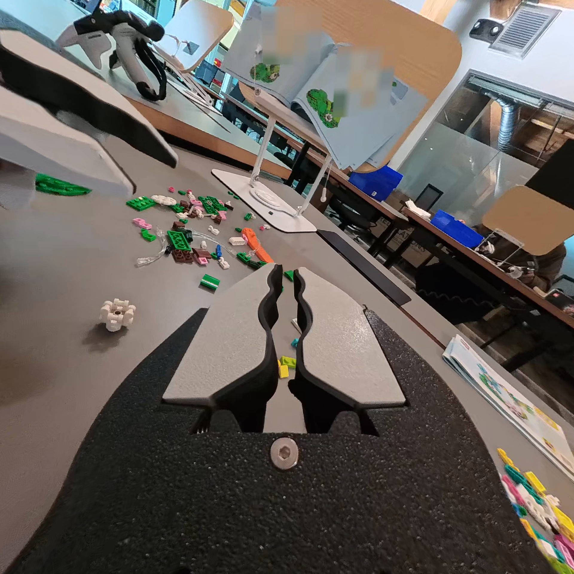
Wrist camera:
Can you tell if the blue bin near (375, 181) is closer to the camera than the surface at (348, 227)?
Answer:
Yes.
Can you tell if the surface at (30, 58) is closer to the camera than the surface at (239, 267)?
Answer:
Yes.
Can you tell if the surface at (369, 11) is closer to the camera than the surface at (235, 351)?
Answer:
No.
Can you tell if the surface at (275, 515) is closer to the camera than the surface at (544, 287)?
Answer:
Yes.
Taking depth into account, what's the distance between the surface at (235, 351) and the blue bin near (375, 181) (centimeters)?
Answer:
198.3 centimeters.
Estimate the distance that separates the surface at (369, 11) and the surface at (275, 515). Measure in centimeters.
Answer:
61.9 centimeters.
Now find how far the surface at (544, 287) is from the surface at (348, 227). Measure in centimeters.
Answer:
266.1 centimeters.
